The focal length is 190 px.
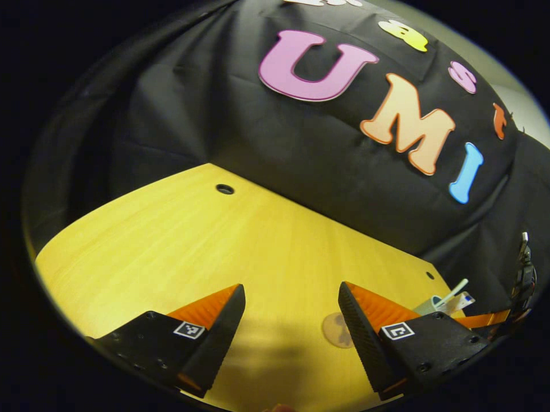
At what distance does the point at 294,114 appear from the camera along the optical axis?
0.481 m

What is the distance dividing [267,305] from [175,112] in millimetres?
655

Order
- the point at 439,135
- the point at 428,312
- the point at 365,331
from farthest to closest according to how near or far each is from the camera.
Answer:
1. the point at 439,135
2. the point at 428,312
3. the point at 365,331

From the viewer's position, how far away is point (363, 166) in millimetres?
511

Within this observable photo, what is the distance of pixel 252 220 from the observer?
1.354 feet

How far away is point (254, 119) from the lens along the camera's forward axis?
508mm

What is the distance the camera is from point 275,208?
52.1 cm

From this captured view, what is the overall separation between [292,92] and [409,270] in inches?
30.11

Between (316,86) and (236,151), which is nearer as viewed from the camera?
(316,86)

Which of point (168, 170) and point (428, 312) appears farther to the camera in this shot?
point (168, 170)

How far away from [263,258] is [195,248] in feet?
0.394

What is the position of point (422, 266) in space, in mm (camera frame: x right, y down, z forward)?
(603, 286, 538)

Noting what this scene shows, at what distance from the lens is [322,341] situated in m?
0.184

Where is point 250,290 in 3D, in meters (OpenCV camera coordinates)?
(-0.039, 0.139, 0.240)

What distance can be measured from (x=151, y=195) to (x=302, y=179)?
0.432 metres

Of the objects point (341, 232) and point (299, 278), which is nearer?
point (299, 278)

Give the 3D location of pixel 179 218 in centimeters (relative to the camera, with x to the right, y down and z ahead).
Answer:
(-18.2, 2.5, 31.2)

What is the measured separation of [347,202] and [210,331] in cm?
58.2

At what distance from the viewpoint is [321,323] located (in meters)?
0.217

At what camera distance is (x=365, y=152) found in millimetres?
490

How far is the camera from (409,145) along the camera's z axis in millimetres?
440

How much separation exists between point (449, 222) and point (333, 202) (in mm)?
553

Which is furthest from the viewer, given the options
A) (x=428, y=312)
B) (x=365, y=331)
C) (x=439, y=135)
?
(x=439, y=135)
